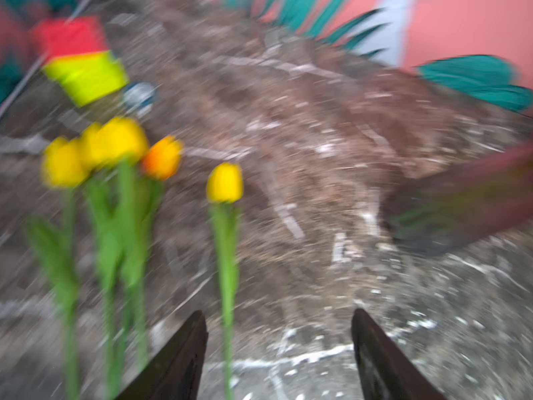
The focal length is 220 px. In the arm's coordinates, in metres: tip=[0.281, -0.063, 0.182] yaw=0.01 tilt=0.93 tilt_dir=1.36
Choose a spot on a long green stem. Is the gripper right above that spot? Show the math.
Long green stem: pixel (70, 325)
Where the gripper would land: (235, 310)
Gap right in the image ≈ -0.147 m
Gap up in the image ≈ -0.010 m
Image right, in the arm's axes = (cos(yaw), sin(yaw)) = (cos(0.01), sin(0.01)) = (1.000, 0.010)
Image up, in the arm's axes = (-sin(yaw), cos(yaw)) = (-0.010, 1.000)
Move = gap right × image right + gap up × image up = -0.147 × (1.000, 0.010) + (-0.010) × (-0.010, 1.000) = (-0.147, -0.011) m
Target = tip + move = (0.281, -0.063) + (-0.147, -0.011) = (0.134, -0.074) m
Length of the move = √((-0.147)² + (-0.011)²) = 0.147 m
Lined up (within 0.02 m)? 0.147 ≥ 0.02, so no
